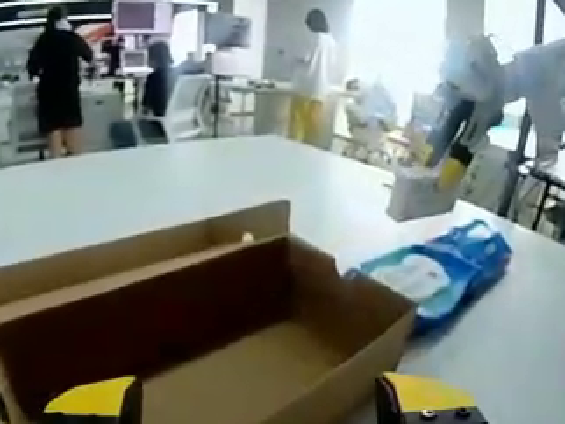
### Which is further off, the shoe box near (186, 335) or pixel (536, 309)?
pixel (536, 309)

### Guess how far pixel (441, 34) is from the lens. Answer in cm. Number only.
424.4

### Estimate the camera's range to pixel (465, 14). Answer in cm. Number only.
392.9

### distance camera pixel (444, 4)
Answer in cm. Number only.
409.1

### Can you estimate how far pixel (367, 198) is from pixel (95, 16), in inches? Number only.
242.6

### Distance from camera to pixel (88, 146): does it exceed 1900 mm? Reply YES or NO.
YES.

